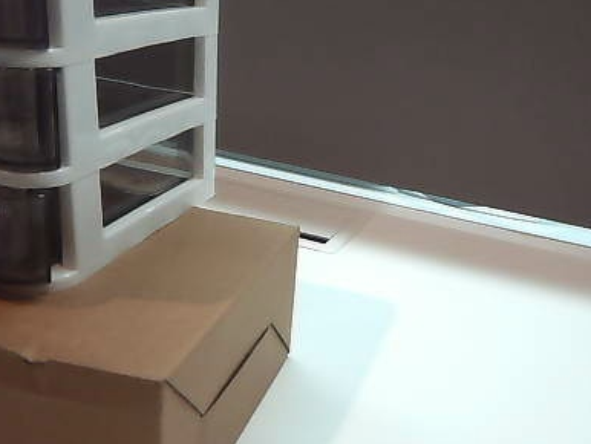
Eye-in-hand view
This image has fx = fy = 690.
Camera distance of point (336, 173) (cm)?
73.7 cm
Okay, how far behind point (444, 417) does point (541, 22) sit (cm)?
19.0 cm
Which of point (3, 404) or point (461, 274) is the shorter distance from the camera?
Point (3, 404)
Find the depth of point (58, 135). Measure in cm.
28.8 cm
Determine the distance from point (461, 274) to point (541, 22). Measure in cm.
22.8 cm
how far is point (336, 173) from point (444, 417) in real life
Measure in cm.
37.6 cm
